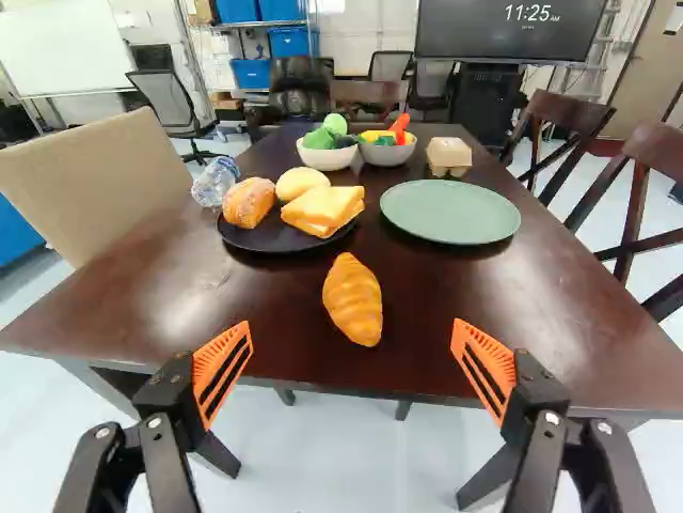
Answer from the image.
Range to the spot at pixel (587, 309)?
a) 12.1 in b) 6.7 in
a)
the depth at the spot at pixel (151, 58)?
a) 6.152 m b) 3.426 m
b)
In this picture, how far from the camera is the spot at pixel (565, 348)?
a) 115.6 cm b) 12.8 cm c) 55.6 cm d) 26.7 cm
d)
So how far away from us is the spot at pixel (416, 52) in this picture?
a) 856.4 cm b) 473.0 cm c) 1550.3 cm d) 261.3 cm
d)
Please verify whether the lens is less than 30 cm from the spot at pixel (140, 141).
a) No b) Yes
a)
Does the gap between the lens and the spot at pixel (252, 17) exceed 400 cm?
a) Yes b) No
b)
